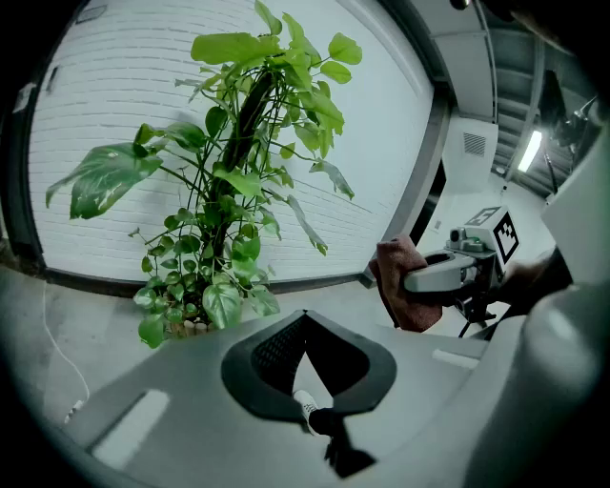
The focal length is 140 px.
Calculate the distance from the cloth @ 395,265 to pixel 404,197. Measure in m. Reply in plain English.
1.99m or so.

how far away is pixel 326,293 from the camera in this shot
Measure in m. Reply in plain English.
Close to 1.63m.

camera to pixel 404,197 distance pls
Measure in m. Reply in plain English.
It's 1.64m away.

From where the camera stands, is the cloth @ 395,265 or pixel 349,234 closer? Reply in plain English.
The cloth @ 395,265, by the look of it.

What's the range from the camera to pixel 421,164? Measure in m. Reply in plain English.
That's 1.42m.

